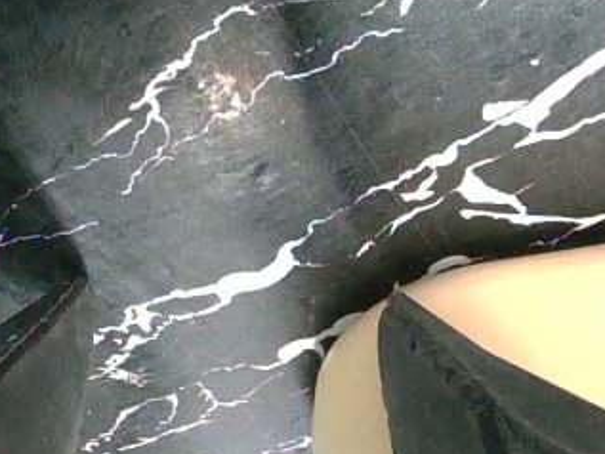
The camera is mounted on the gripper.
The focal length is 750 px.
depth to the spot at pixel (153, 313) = 6 in
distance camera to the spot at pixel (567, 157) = 6 in
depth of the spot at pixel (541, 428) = 3 in
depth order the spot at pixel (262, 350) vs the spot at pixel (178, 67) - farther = the spot at pixel (262, 350)
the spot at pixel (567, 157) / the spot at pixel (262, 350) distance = 3 in
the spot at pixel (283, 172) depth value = 5 in
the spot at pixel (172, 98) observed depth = 5 in
